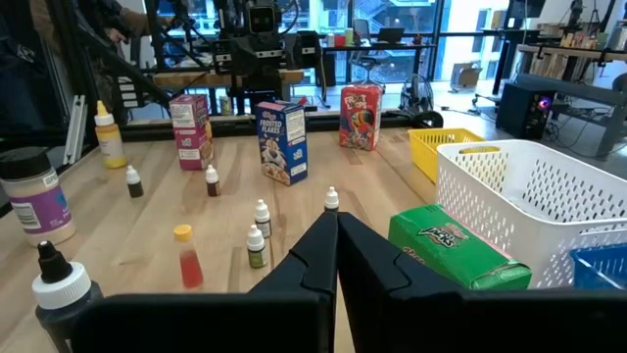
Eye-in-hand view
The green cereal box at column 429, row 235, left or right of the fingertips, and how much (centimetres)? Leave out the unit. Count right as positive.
5.7
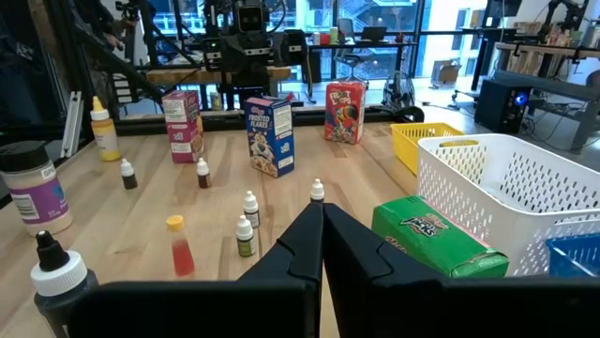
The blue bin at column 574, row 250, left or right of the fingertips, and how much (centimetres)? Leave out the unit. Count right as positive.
24.1
